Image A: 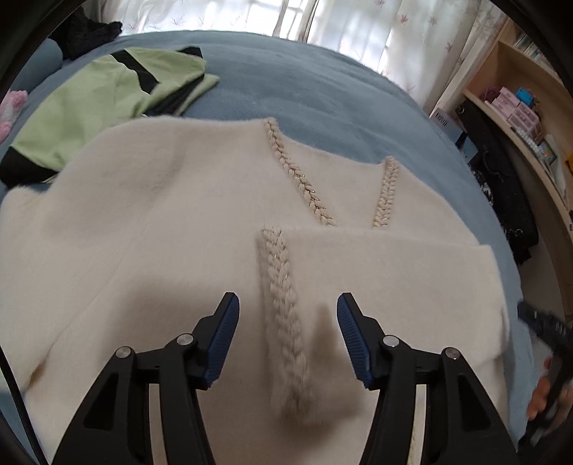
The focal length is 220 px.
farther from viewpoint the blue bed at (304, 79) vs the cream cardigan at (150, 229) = blue bed
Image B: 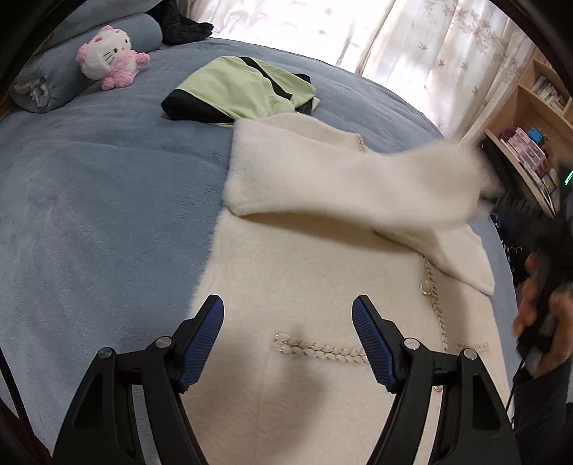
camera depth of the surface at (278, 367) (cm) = 15.6
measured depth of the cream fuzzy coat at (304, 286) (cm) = 20.2
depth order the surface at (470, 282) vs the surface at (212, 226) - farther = surface at (470, 282)
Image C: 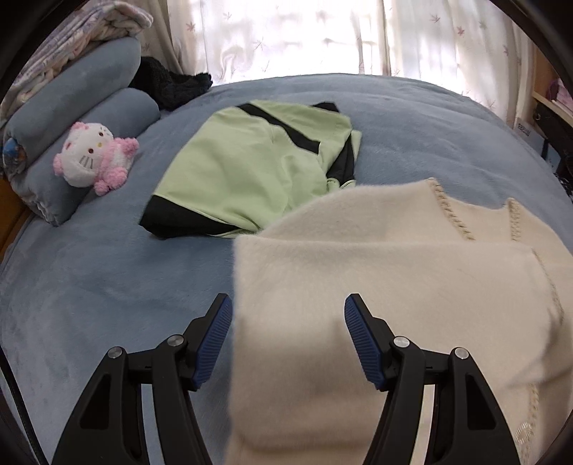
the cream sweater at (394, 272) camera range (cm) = 18.3
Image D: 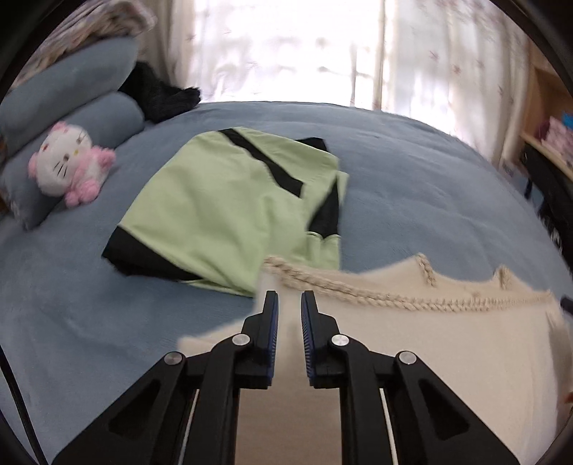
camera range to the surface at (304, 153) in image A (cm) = 23.0
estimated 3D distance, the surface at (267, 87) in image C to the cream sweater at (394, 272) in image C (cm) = 78.4
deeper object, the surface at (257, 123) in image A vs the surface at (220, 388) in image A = surface at (257, 123) in image A
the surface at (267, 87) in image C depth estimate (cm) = 66.3
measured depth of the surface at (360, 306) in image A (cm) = 15.1
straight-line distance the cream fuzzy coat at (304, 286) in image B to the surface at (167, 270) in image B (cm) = 12.8
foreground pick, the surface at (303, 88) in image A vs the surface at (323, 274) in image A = surface at (323, 274) in image A
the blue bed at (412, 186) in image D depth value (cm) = 35.9
